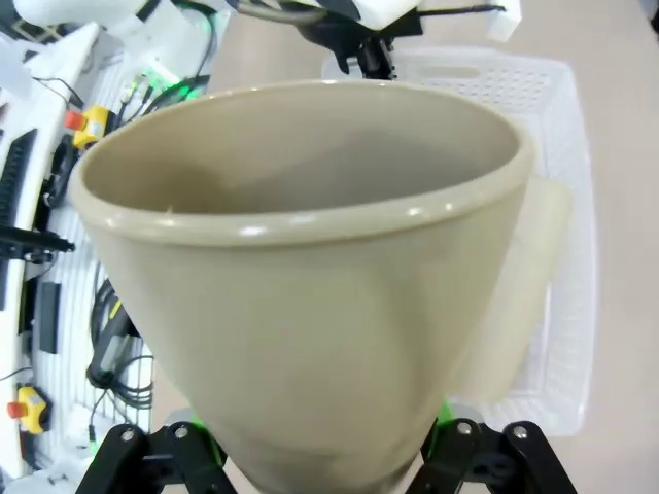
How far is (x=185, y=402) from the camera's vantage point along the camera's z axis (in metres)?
0.359

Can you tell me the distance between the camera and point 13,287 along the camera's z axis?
0.606m

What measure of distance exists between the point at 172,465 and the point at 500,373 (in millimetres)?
207

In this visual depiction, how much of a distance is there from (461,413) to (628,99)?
16.05 inches

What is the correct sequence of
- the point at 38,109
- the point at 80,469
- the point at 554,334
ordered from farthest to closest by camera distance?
the point at 38,109 > the point at 80,469 > the point at 554,334

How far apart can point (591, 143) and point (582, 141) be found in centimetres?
9.9

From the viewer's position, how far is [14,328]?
1.950 feet

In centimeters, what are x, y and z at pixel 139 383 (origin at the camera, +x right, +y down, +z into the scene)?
(-32.4, 20.4, 54.5)

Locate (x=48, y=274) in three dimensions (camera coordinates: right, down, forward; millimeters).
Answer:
(-620, 27, 649)

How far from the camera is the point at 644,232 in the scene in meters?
0.267

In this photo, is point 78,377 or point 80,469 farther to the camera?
point 78,377

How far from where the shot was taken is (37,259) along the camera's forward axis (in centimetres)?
64.0

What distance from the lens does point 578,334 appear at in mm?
221

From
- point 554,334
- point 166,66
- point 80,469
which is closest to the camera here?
point 554,334

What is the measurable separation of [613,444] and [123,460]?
37.4 centimetres

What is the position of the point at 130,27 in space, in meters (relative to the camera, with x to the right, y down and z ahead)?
(-0.322, -0.374, 0.447)

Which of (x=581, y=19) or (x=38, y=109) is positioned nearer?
(x=581, y=19)

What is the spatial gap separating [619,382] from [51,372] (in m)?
0.935

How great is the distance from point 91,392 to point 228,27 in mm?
670

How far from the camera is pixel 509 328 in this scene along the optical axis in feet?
0.720

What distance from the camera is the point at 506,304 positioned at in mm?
219

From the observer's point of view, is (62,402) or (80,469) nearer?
(80,469)

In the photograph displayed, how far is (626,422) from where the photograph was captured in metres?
0.243
